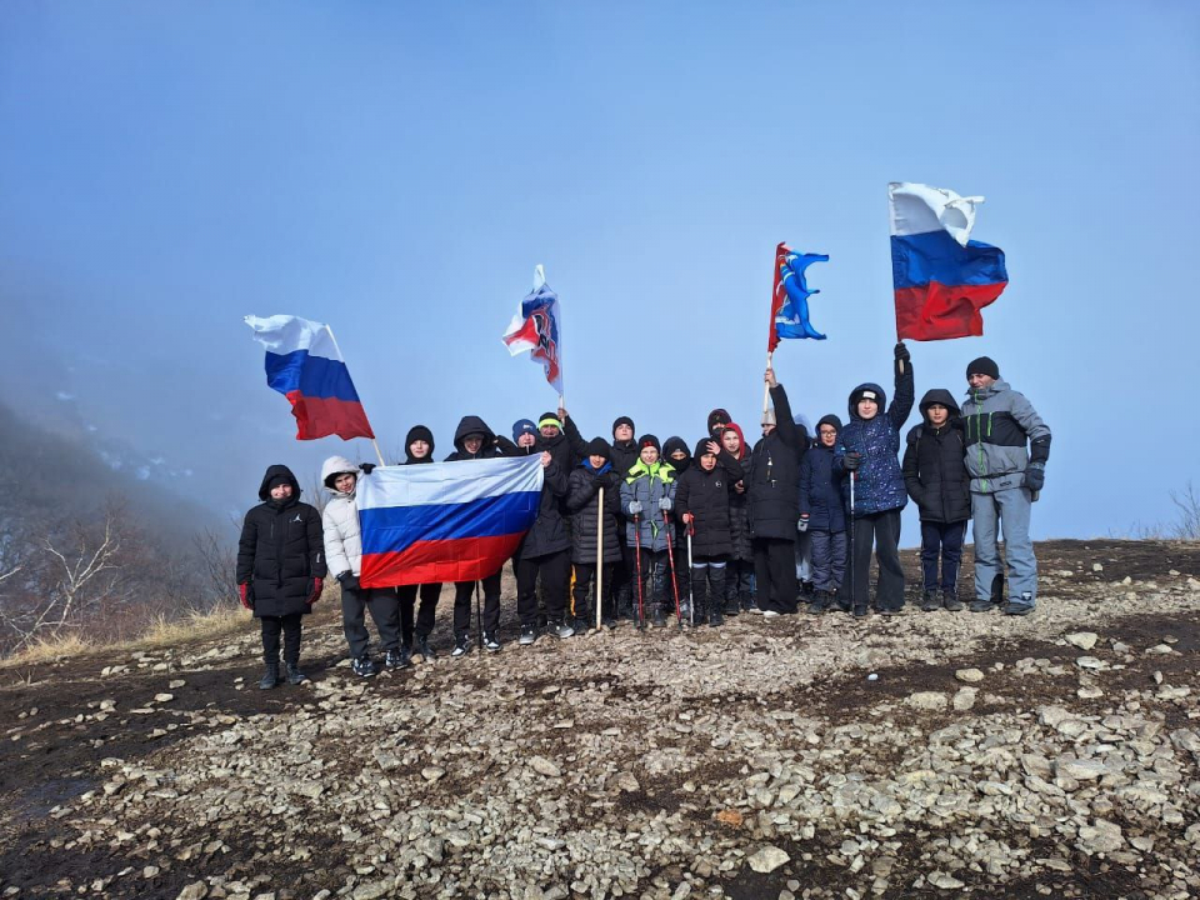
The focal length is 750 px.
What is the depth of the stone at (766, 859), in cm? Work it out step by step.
Edges: (750, 869), (784, 850)
Real size ≈ 22.8 cm
Size in the image = √((784 − 750)² + (869 − 850)²) = 39 px
Depth = focal length × real size ÷ size in the image = 750 × 22.8 ÷ 39 = 438.5 cm
